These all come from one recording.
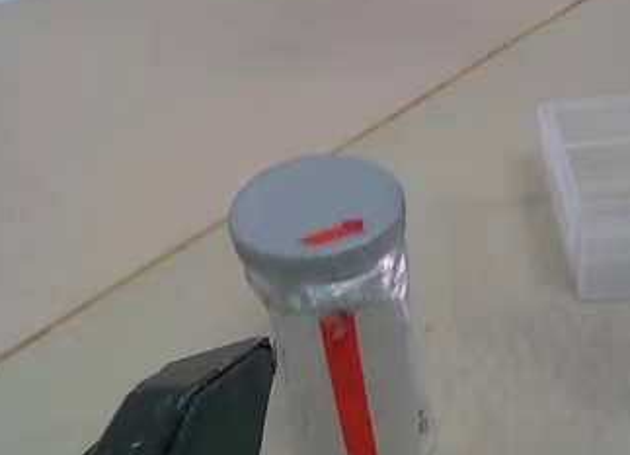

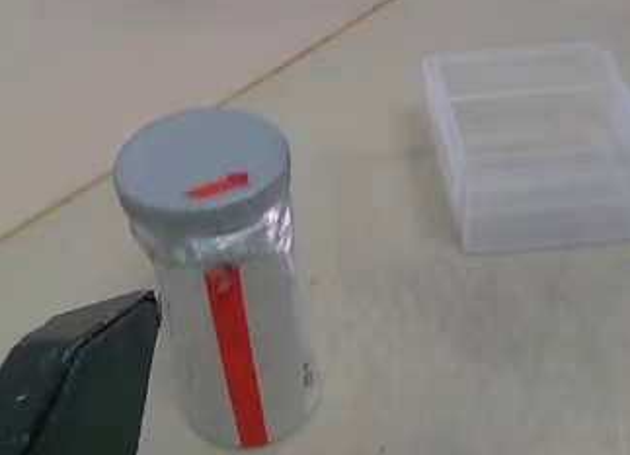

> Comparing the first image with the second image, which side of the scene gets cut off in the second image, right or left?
left
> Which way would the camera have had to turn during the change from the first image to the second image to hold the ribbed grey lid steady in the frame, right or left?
left
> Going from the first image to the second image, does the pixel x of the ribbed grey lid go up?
no
